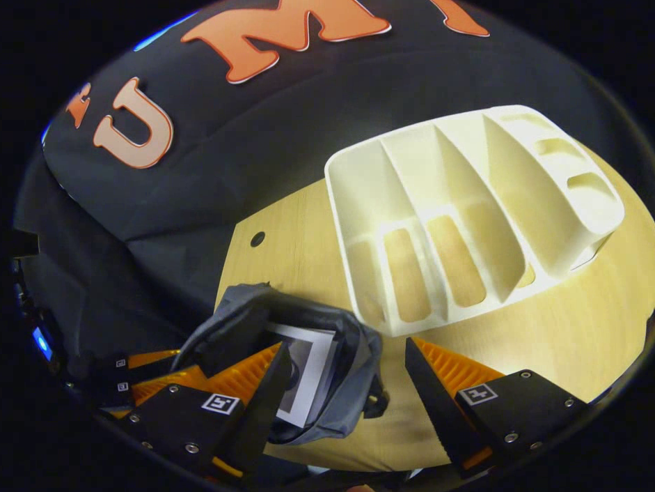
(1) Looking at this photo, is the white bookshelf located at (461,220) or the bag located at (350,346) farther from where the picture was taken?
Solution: white bookshelf
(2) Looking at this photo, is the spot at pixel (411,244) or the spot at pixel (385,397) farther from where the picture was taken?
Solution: spot at pixel (411,244)
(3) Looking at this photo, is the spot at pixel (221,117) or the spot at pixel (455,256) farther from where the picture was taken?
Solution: spot at pixel (221,117)
